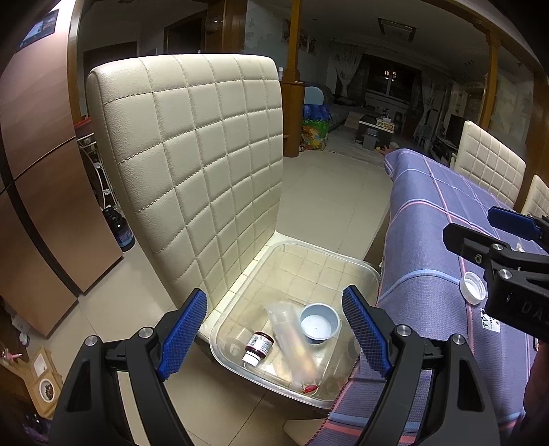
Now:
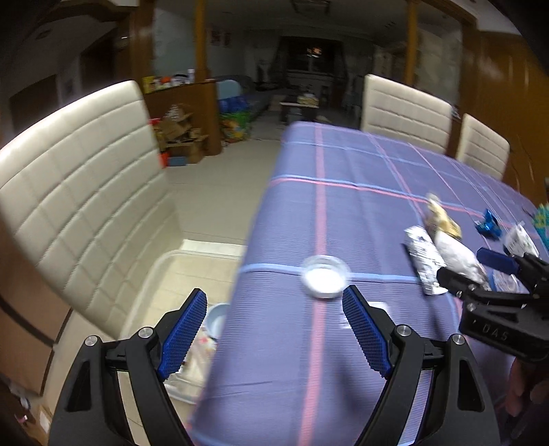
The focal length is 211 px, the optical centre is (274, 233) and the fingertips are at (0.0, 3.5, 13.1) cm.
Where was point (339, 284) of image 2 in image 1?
[481, 295]
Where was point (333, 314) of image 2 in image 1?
[477, 317]
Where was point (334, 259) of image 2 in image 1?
[475, 276]
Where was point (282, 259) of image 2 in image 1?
[443, 269]
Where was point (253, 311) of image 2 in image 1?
[434, 307]
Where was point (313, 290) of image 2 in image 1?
[470, 296]
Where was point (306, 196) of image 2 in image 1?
[443, 222]
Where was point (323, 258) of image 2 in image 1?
[469, 274]
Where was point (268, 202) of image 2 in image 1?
[417, 219]
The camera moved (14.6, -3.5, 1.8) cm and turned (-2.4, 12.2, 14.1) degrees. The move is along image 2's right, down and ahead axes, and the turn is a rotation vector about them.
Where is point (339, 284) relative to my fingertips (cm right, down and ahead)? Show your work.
Match in image 1: (481, 295)
Lens distortion: too large to triangulate
Estimated depth ≈ 17.0 cm
Right of the camera ≈ 5.5 cm
Down from the camera ≈ 4.3 cm
From the fingertips = (right, down, depth) - fingertips = (5.5, 4.3, 17.0) - (0.0, 3.5, 13.1) = (5.5, 0.8, 3.9) cm
Would the fingertips close on that exact spot? no
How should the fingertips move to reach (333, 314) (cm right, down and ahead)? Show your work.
Match in image 1: (477, 317)
Lens distortion: too large to triangulate
Estimated depth ≈ 15.7 cm
Right of the camera ≈ 4.8 cm
Down from the camera ≈ 6.6 cm
From the fingertips = (right, down, depth) - fingertips = (4.8, 6.6, 15.7) - (0.0, 3.5, 13.1) = (4.8, 3.1, 2.6) cm
Would the fingertips close on that exact spot? no
